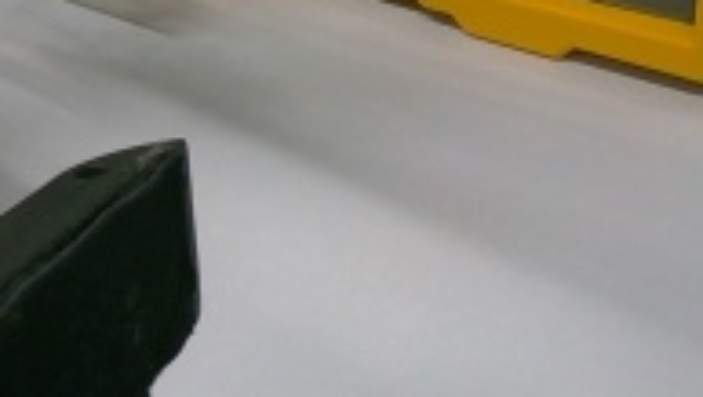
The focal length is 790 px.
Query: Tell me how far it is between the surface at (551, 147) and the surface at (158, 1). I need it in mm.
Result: 248
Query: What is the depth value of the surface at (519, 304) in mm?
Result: 228
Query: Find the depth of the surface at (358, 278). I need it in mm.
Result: 249
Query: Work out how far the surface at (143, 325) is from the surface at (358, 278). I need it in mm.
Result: 162
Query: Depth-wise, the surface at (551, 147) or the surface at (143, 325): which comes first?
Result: surface at (143, 325)
